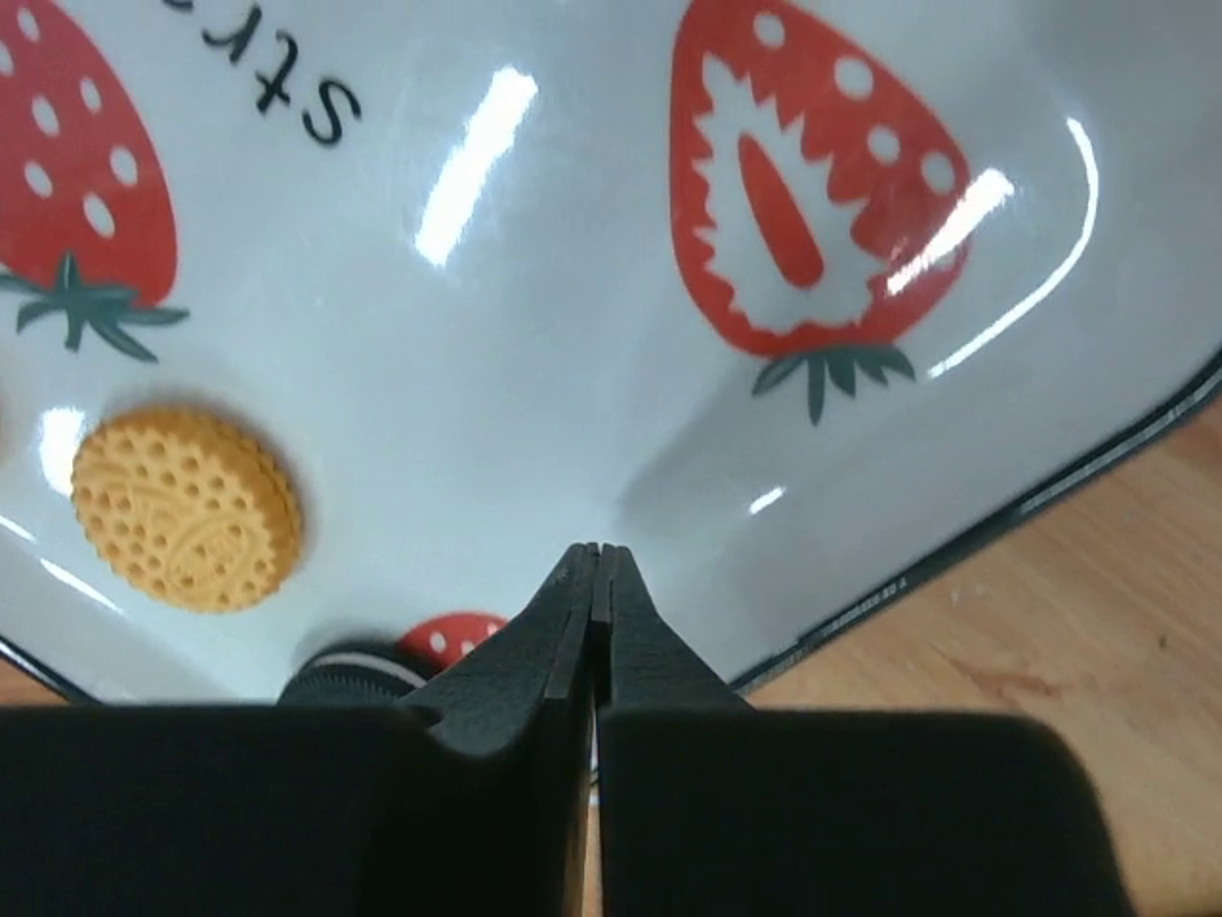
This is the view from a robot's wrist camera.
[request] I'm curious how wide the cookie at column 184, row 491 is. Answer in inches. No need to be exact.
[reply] Side to side, the width of the cookie at column 184, row 491 is about 2 inches.
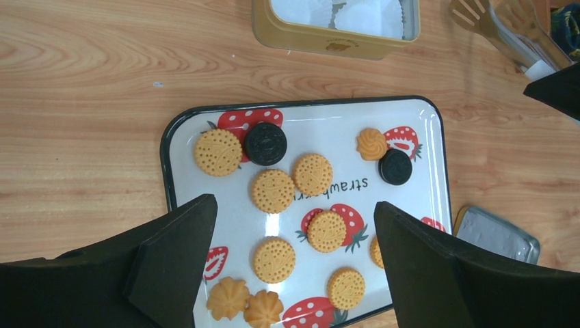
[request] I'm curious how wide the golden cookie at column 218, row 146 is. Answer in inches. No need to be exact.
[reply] Side to side, the width of the golden cookie at column 218, row 146 is about 2 inches.
